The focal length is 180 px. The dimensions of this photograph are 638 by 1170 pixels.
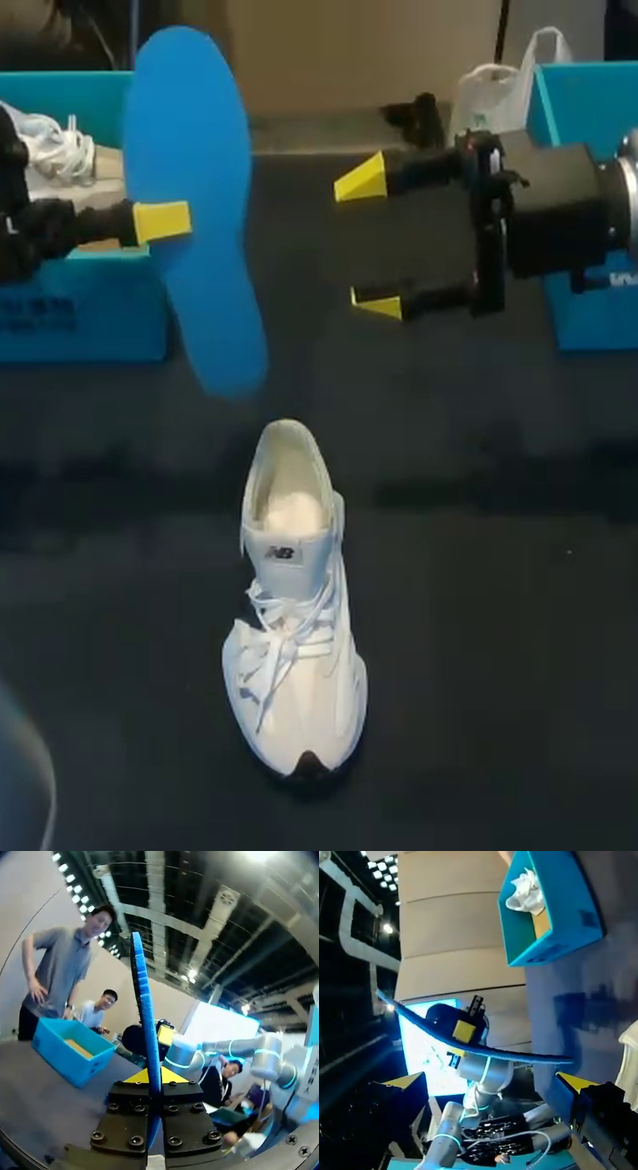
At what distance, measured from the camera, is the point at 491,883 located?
1983 millimetres

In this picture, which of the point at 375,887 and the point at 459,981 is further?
the point at 375,887

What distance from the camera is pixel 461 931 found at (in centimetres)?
215.5

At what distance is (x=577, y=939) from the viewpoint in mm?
333

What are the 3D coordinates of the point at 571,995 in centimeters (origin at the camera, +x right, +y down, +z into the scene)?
(28.2, -4.6, 48.2)

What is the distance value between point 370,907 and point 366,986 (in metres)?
2.43

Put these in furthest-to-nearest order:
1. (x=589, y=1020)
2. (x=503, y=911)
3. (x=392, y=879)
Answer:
(x=392, y=879) → (x=503, y=911) → (x=589, y=1020)

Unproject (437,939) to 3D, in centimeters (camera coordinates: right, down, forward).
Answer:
(-55.1, -92.3, 215.4)

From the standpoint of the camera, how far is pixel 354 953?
142.60 inches

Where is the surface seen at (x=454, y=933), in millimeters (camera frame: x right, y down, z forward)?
(-320, -1011, 2153)

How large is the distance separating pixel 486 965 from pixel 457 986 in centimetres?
45.3

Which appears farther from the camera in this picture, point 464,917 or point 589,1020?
point 464,917

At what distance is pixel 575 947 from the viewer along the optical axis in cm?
39.1

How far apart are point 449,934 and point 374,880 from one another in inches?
155.23

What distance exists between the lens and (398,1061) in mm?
5128

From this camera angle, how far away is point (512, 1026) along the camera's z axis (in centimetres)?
210.8

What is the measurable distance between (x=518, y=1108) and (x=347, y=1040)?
4.02 m

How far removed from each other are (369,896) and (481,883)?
411.0 cm

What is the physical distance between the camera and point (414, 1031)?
178.1cm

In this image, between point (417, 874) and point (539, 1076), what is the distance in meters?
2.68

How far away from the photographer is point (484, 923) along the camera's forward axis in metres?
2.15

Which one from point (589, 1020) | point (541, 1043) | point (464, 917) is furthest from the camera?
point (464, 917)

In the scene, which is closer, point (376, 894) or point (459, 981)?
point (459, 981)
